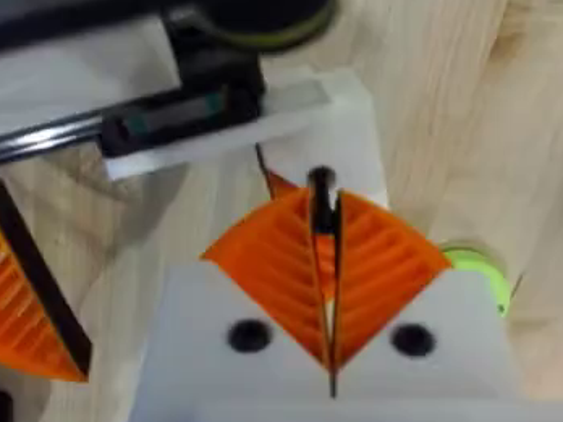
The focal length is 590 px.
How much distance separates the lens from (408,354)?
4.83 inches

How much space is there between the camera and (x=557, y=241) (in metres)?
0.45

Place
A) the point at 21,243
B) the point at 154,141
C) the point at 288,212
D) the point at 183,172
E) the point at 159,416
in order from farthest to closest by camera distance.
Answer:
1. the point at 183,172
2. the point at 21,243
3. the point at 154,141
4. the point at 288,212
5. the point at 159,416

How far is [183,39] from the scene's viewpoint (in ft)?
0.65

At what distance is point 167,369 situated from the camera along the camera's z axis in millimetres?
120

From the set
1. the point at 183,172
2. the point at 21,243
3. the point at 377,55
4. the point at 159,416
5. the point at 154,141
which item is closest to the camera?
the point at 159,416

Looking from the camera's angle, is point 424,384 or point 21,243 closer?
point 424,384

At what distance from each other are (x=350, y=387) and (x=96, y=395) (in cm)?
42.1

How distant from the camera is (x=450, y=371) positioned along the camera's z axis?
0.12 m

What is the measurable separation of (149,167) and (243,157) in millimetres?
196

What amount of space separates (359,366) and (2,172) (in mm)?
334

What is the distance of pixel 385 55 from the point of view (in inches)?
14.49

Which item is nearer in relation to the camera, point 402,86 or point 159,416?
point 159,416

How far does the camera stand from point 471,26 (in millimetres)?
364

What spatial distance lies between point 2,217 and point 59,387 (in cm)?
29.7

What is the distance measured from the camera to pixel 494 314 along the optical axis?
130 millimetres

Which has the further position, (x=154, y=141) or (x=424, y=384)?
(x=154, y=141)

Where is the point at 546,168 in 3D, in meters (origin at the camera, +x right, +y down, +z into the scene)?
(0.193, -0.031, 0.421)

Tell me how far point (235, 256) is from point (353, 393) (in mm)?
54

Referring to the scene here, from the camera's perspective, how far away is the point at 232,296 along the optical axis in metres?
0.14

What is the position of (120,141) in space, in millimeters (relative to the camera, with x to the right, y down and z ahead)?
(-53, -23, 197)

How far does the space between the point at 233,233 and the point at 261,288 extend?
0.02 metres

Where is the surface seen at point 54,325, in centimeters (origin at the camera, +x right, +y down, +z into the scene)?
(-8.8, 4.5, 23.9)
